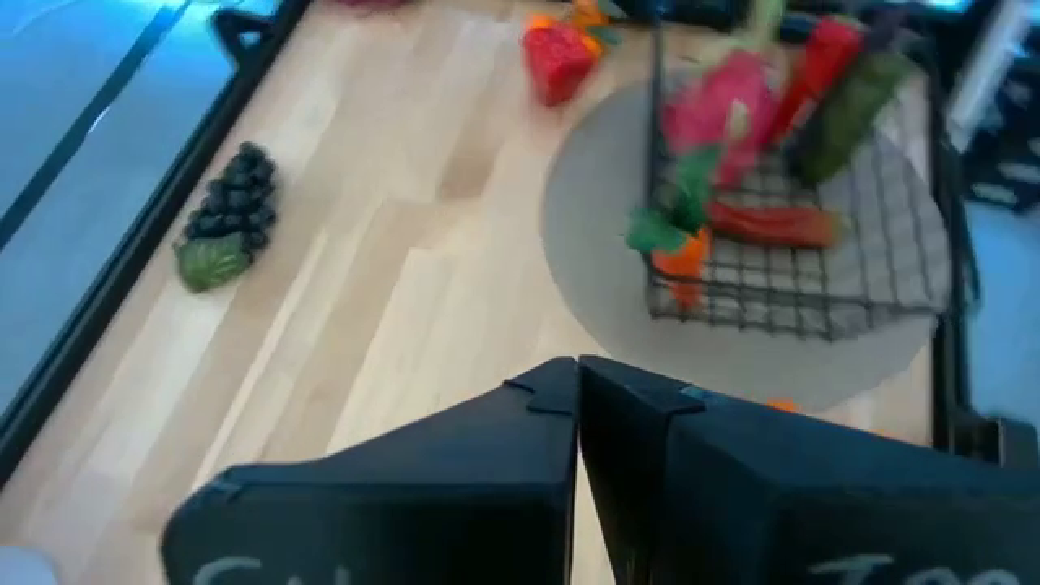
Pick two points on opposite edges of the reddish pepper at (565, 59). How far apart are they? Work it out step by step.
True size ≈ 6.4 cm
Edges: (530, 70), (593, 52)
Size in the image = √((593 - 530)² + (70 - 52)²) = 66 px
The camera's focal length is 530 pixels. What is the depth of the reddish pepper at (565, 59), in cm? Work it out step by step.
Depth = focal length × true size / size in the image = 530 × 6.4 / 66 = 51.4 cm
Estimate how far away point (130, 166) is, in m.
1.587
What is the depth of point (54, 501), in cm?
41.0
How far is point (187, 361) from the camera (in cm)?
45.7
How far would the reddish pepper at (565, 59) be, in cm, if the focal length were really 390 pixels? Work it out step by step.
Depth = focal length × true size / size in the image = 390 × 6.4 / 66 = 37.8 cm
